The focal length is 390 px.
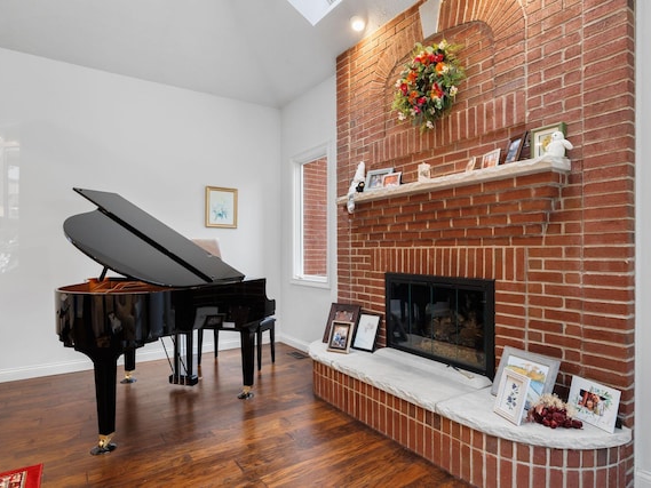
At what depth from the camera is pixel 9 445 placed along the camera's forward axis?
2.45 m

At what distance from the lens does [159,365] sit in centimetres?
407

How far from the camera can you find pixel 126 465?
2192 millimetres

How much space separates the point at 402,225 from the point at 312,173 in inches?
84.8

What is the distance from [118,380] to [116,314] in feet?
5.80

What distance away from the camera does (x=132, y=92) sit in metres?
4.20

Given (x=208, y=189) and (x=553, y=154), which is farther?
(x=208, y=189)

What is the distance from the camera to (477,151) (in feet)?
8.15

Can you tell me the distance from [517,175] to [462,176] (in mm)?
312

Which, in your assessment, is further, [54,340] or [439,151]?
[54,340]

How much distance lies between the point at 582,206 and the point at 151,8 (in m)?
3.57

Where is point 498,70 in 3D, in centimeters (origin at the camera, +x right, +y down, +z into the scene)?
(106, -107, 237)

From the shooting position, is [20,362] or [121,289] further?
[20,362]

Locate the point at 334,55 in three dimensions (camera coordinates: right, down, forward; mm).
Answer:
(91, -1813, 3771)

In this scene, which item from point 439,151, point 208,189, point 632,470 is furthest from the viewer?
point 208,189

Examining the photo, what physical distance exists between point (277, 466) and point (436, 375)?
1.10 metres

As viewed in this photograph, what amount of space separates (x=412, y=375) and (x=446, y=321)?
1.50 ft

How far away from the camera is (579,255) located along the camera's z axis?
1.93m

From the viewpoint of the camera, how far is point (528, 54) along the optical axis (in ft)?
7.23

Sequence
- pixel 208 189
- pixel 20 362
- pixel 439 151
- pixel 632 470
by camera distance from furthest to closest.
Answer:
pixel 208 189 > pixel 20 362 > pixel 439 151 > pixel 632 470

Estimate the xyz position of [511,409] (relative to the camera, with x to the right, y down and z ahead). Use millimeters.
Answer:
(889, 790, 1838)

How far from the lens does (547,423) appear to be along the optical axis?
174 centimetres

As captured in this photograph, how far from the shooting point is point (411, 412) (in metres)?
2.26
